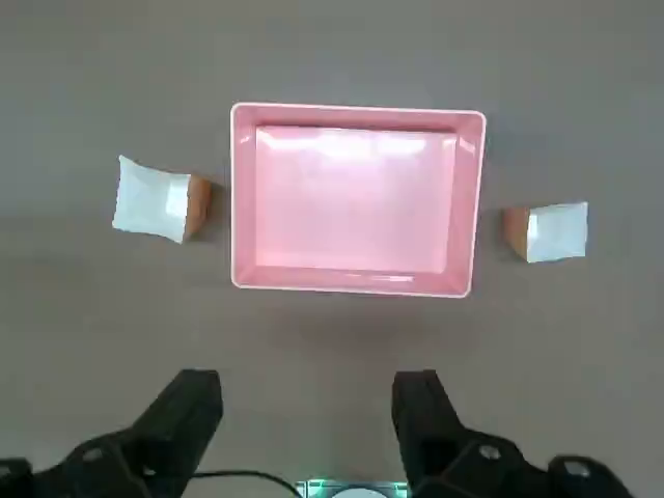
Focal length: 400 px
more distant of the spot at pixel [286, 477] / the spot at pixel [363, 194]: the spot at pixel [286, 477]
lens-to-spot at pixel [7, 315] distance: 26.4 inches
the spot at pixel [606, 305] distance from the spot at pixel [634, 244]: 4.1 inches
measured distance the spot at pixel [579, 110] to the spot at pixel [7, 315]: 38.1 inches
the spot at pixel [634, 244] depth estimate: 24.2 inches
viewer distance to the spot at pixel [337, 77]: 23.1 inches
